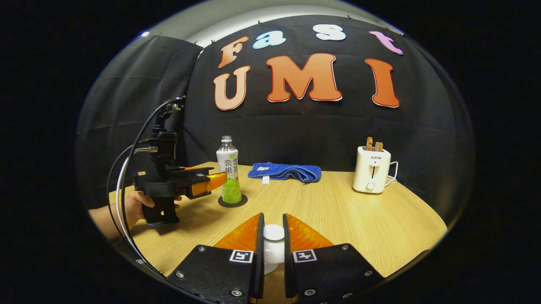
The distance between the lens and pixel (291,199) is 39 cm.
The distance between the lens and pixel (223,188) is 35 cm.
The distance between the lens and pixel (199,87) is 76 cm.
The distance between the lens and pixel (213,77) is 70 cm.
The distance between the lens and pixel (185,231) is 21 cm.
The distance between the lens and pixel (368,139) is 40 cm.
